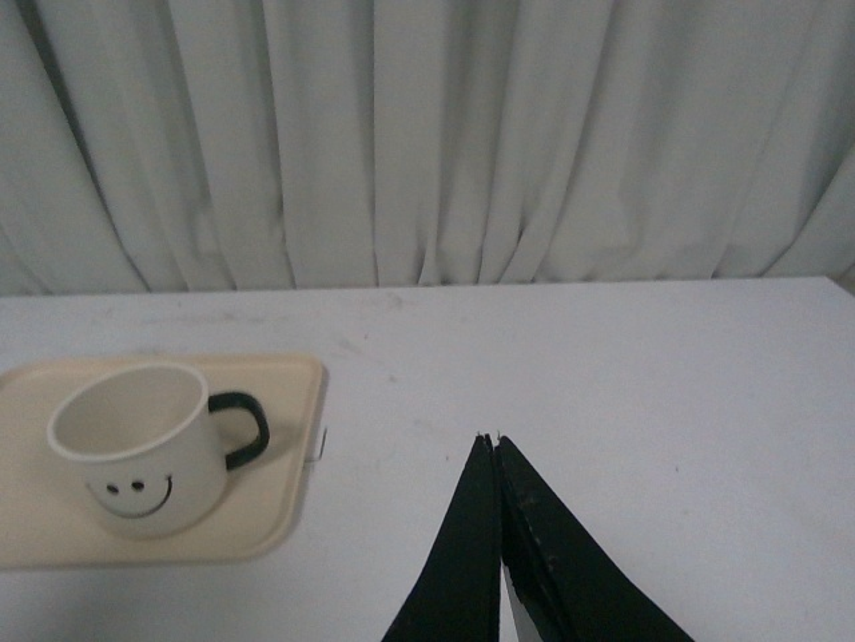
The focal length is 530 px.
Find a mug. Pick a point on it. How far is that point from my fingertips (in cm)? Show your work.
Where the fingertips would meet: pixel (469, 447), depth ~ 10.0 cm
Mug: pixel (164, 455), depth ~ 32.5 cm
Forward = object depth - fingertip depth = 32.5 - 10.0 = 22.5 cm
Right of the fingertips ~ -16.9 cm
Down from the fingertips ~ 5.6 cm
Straight-line distance = sqrt(forward**2 + right**2 + down**2) = sqrt(22.5**2 + (-16.9)**2 + 5.6**2) = 28.7 cm
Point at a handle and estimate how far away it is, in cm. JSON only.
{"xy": [227, 400], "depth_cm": 37.3}
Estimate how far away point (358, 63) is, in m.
0.487
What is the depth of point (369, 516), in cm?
38.3
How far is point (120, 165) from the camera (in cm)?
53.7
